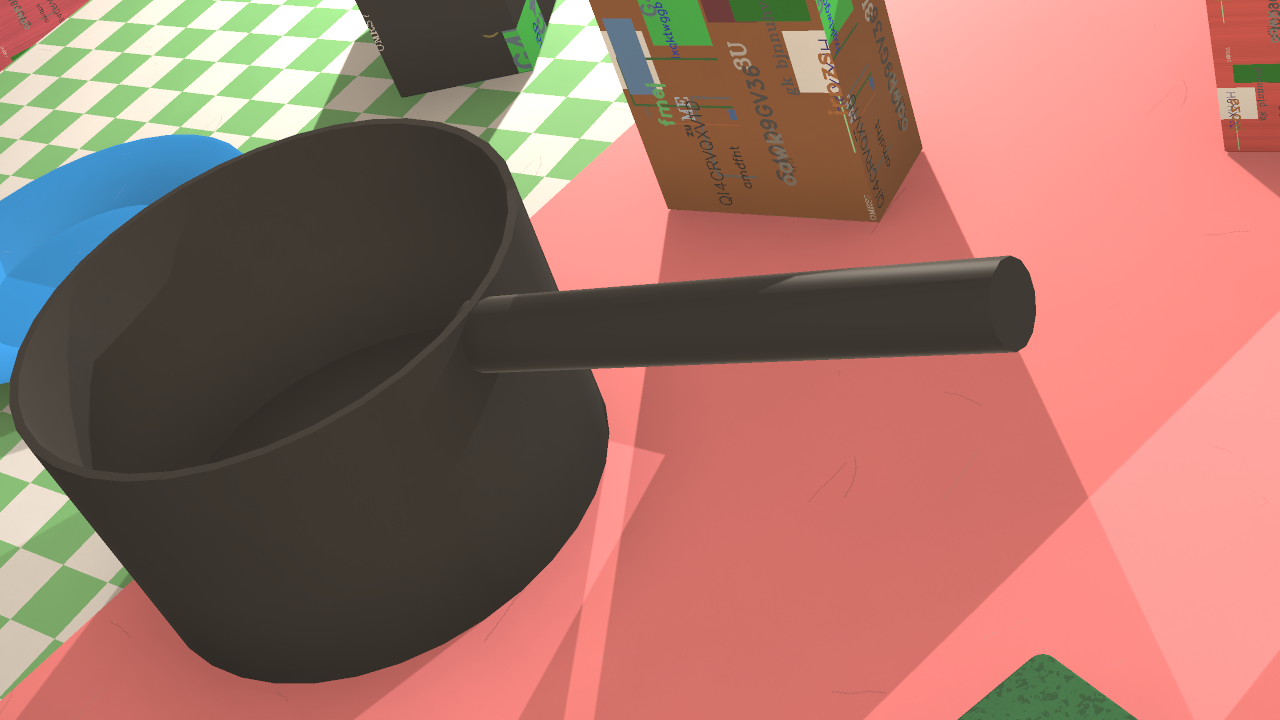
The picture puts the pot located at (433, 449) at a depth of 0.500 meters.
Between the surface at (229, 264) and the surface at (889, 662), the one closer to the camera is the surface at (889, 662).
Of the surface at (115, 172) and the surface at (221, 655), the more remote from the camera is the surface at (115, 172).
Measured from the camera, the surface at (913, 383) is 0.557 meters away.
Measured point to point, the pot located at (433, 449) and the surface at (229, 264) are 0.165 meters apart.
